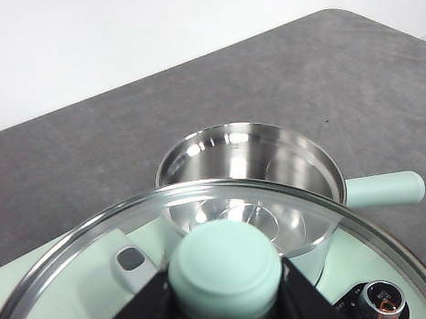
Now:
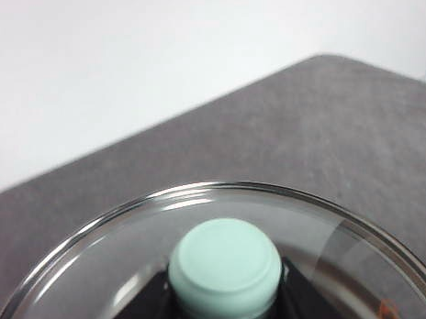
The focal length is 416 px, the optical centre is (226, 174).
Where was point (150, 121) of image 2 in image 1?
[180, 59]
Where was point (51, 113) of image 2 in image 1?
[107, 46]
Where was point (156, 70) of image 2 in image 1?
[188, 15]
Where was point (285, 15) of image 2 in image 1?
out of view
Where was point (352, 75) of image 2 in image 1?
[353, 28]
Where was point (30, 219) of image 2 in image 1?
[93, 126]
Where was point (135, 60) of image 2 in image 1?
[172, 6]
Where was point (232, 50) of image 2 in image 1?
[251, 2]
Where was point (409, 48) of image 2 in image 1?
[414, 6]
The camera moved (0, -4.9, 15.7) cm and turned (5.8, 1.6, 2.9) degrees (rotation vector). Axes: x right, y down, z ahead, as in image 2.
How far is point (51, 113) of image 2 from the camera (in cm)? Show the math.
In image 1: (107, 46)
Lens distortion: small
Corrected for the turn = (107, 46) rotated by (-5.8, -1.6, -2.9) degrees = (92, 96)
Parallax in x = 92 - 51 = 41 px
Pixels from centre = 92 - 226 = -134 px
Depth = (focal length * move right - pixels from centre * move ahead) / parallax = (416 * 0 - (-134) * 15.7) / 41 = (0 - (-2103.8)) / 41 = 2103.8 / 41 = 51.3 cm
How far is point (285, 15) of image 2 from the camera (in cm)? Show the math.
In image 1: out of view, so can't triangulate
Depth by eye ≈ 72.7 cm
